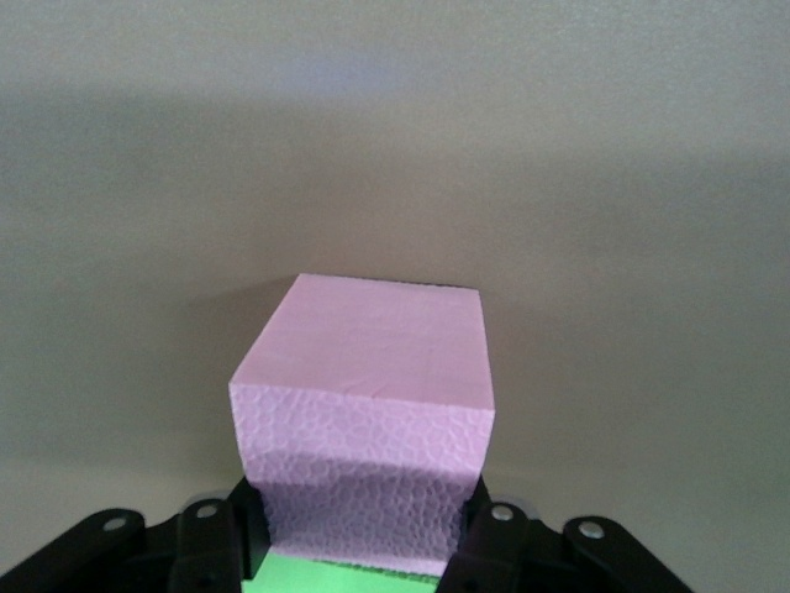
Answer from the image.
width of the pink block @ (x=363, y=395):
0.059 metres
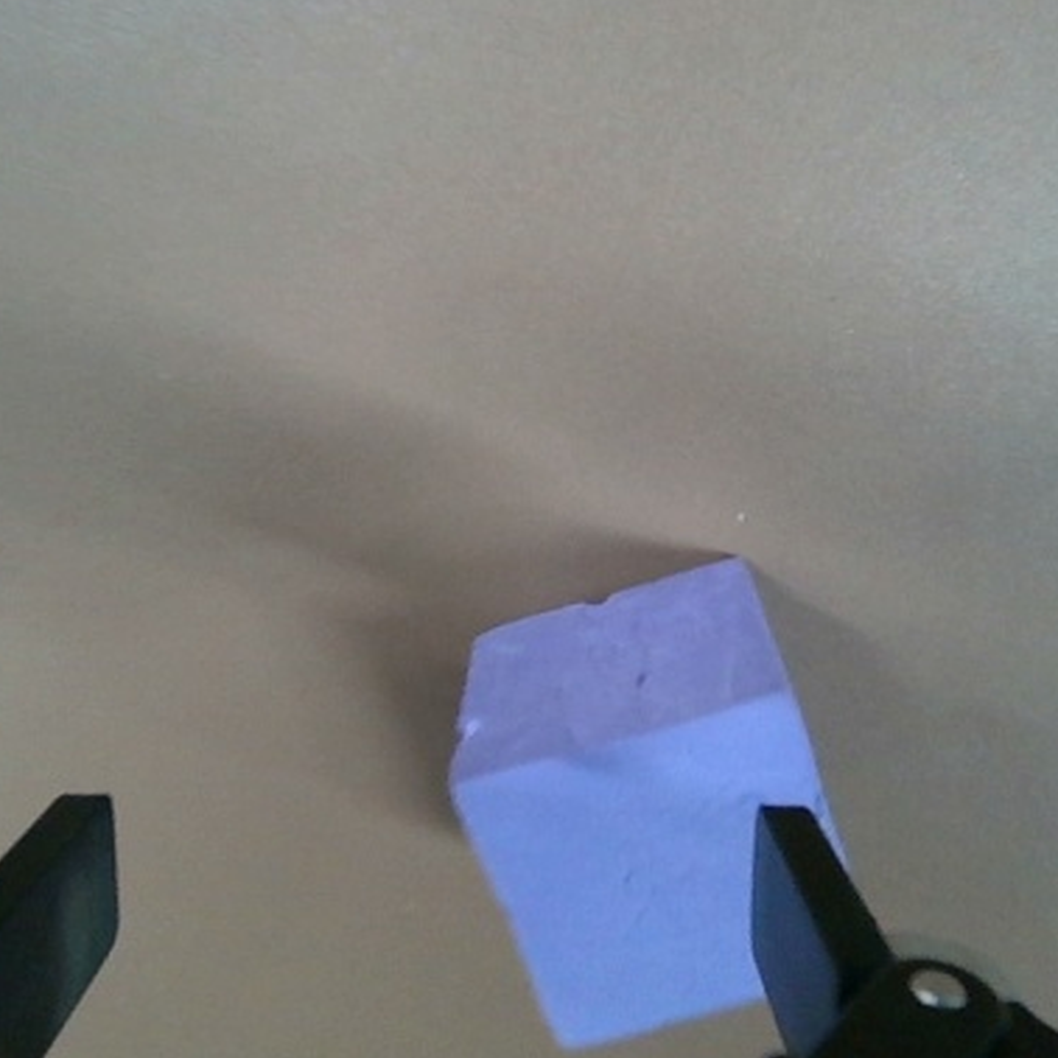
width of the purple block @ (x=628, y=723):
0.058 metres
